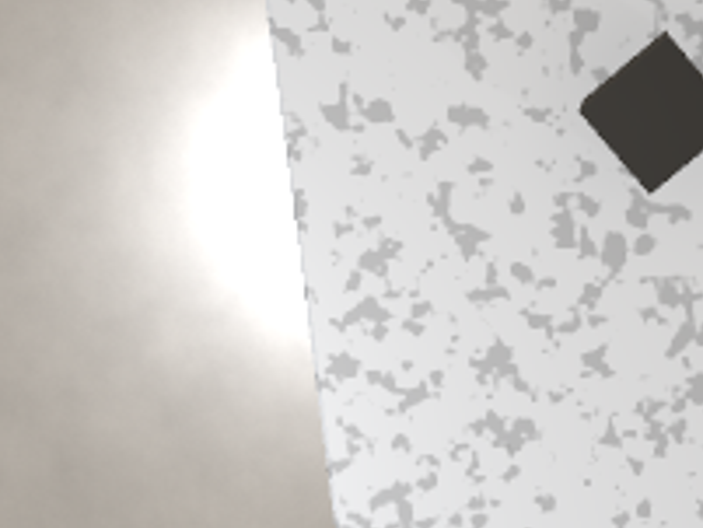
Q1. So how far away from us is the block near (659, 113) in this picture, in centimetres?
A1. Maybe 38.7 centimetres.

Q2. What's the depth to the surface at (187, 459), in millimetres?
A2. Around 1181 millimetres.

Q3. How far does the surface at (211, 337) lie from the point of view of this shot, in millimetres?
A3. The surface at (211, 337) sits about 1149 millimetres away.

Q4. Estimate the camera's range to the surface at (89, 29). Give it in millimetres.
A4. Roughly 1105 millimetres.

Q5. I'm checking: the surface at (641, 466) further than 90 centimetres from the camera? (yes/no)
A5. No.

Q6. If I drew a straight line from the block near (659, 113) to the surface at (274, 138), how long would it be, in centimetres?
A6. The distance is about 72.7 centimetres.

